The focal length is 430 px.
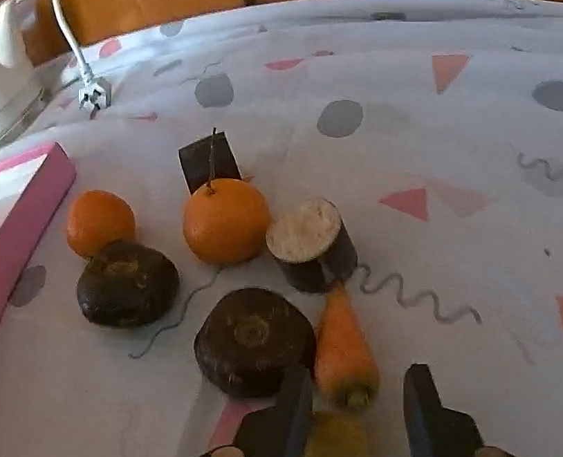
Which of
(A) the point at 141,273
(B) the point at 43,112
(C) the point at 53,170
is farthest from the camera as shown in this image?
(B) the point at 43,112

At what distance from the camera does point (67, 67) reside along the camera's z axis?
47.0 cm

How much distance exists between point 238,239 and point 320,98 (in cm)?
13.1

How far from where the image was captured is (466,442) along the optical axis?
7.6cm

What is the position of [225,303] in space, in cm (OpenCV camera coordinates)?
(-2.1, 2.7, 15.4)

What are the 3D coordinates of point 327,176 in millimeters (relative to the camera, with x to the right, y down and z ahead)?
(24, -27, 222)

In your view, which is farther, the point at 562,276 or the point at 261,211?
the point at 261,211

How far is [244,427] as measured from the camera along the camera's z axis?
88mm

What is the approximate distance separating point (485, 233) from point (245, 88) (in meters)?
0.191

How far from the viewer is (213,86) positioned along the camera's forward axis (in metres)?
0.295

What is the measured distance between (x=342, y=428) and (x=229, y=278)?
3.63 inches

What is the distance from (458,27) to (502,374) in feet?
0.965

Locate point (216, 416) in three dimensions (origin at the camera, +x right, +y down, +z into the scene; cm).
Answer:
(-2.6, 6.8, 14.5)

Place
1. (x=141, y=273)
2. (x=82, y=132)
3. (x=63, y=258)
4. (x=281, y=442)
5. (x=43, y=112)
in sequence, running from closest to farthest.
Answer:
(x=281, y=442) < (x=141, y=273) < (x=63, y=258) < (x=82, y=132) < (x=43, y=112)

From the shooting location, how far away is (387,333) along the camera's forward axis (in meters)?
0.152

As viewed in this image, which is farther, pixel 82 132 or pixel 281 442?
pixel 82 132

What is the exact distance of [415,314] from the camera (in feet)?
0.507

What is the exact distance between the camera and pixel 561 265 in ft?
0.488

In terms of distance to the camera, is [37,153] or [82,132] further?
[82,132]

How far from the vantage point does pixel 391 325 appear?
0.504ft

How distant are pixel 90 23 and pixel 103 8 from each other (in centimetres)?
3.2

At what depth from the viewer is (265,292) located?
155 mm

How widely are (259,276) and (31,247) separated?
0.164 meters
